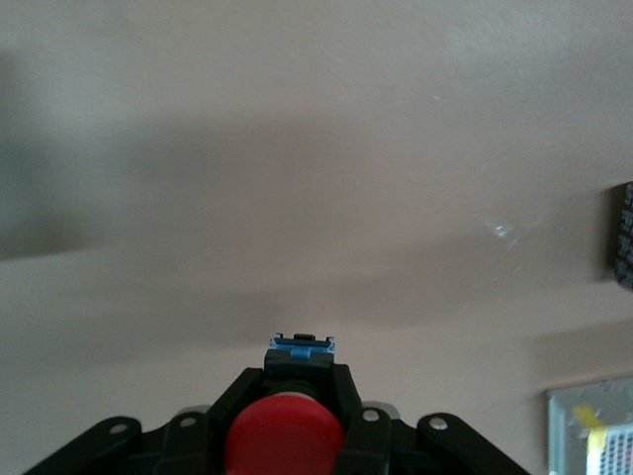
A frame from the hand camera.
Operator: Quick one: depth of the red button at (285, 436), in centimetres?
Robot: 10.8cm
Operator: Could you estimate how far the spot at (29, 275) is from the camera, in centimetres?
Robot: 23.9cm
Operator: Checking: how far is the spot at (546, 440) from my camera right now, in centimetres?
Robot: 29.7cm
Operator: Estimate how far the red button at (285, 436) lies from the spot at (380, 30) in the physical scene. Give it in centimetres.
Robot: 18.4cm
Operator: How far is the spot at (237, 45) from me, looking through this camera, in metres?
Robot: 0.191m
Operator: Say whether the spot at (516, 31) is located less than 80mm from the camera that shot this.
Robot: no
